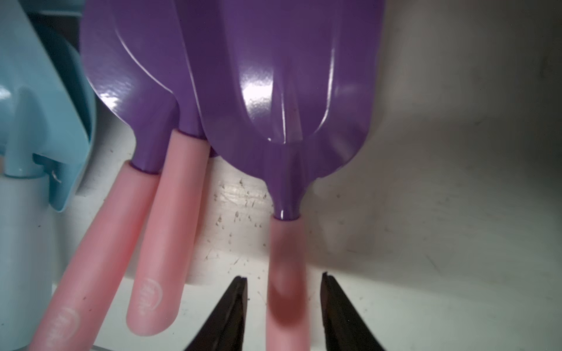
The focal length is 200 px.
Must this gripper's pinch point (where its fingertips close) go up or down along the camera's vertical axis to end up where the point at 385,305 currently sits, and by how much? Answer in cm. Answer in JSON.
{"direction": "down", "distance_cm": 2.1}

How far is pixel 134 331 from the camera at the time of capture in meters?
0.102

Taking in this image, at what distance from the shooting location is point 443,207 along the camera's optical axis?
0.312 ft

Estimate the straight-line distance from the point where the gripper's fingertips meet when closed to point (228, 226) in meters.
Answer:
0.043

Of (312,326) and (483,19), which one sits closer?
(483,19)

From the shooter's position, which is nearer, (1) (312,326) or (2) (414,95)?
(2) (414,95)

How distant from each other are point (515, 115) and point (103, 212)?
0.185 metres

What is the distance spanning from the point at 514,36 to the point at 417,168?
2.16 inches

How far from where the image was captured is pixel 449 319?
0.112m

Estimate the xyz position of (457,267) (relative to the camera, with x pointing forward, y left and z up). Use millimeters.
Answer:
(102, -91, -46)

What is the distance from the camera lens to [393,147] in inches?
3.57

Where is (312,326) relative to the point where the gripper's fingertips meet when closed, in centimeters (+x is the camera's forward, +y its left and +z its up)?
(3.2, -1.9, -4.1)

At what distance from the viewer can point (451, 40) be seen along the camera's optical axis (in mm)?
76

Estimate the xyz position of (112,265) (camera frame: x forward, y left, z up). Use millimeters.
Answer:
(99, 85, -43)

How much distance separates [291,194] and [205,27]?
7.1 cm

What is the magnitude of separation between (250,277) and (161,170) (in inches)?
3.07

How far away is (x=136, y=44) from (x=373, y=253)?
0.461ft

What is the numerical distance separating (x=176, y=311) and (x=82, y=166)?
8.6 centimetres

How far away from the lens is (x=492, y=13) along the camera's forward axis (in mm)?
73

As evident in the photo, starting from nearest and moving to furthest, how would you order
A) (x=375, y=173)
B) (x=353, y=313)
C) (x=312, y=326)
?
(x=353, y=313), (x=375, y=173), (x=312, y=326)

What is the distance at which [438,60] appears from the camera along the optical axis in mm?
79

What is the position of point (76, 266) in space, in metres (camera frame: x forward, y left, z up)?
(0.095, 0.099, -0.042)

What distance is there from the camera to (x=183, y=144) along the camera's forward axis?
87mm

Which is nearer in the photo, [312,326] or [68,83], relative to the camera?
[68,83]

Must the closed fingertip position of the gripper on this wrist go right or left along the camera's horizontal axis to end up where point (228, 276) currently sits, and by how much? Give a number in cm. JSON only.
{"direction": "left", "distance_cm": 3.5}

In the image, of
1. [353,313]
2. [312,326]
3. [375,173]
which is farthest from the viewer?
[312,326]

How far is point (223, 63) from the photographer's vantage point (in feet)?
0.256
